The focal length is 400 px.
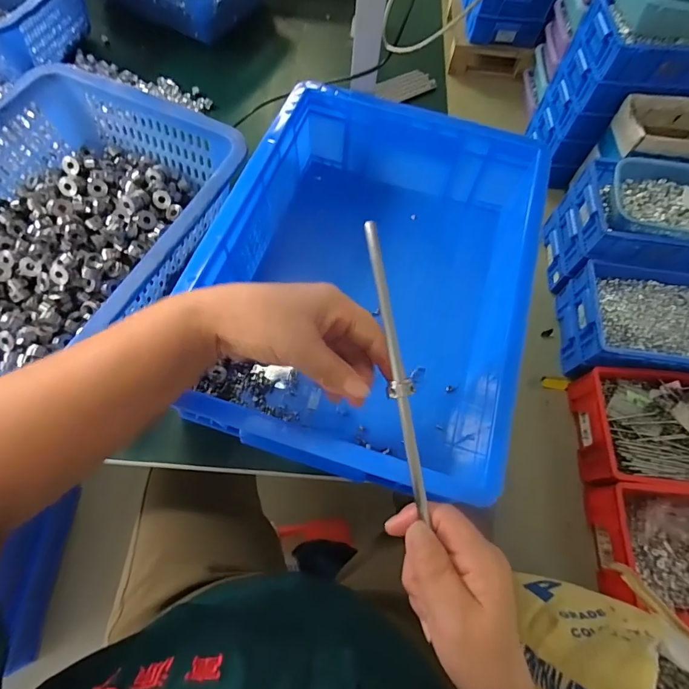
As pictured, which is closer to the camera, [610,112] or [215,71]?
[215,71]

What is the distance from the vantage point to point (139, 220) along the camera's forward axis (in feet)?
1.451

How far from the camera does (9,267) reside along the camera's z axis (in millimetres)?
419

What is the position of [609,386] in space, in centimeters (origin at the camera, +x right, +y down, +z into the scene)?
(78.8, 12.5, 120.1)

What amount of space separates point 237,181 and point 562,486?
120.5 centimetres

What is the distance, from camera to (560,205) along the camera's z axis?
1.461m

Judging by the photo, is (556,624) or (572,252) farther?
(572,252)

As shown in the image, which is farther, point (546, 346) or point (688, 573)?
point (546, 346)

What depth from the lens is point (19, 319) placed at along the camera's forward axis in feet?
1.307

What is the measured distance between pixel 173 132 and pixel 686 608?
1.512 m

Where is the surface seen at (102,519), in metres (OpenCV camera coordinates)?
(-0.673, 0.486, 1.126)

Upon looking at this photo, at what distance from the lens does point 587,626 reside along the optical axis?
2.371 feet

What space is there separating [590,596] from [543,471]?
43.7 cm

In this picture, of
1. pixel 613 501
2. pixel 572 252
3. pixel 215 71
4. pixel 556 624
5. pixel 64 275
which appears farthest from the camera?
pixel 572 252

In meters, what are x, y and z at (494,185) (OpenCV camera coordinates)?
(0.192, -0.203, 0.516)

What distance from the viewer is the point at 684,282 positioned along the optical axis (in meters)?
1.320

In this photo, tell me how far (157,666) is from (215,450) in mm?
214

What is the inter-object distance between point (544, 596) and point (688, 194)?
4.215ft

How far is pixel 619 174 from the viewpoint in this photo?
127.5cm

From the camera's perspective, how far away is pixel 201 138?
0.455m

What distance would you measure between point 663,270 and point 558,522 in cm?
86.3

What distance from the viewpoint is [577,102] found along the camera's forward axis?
4.630ft

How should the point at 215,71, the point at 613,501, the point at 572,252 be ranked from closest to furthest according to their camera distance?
the point at 215,71, the point at 613,501, the point at 572,252
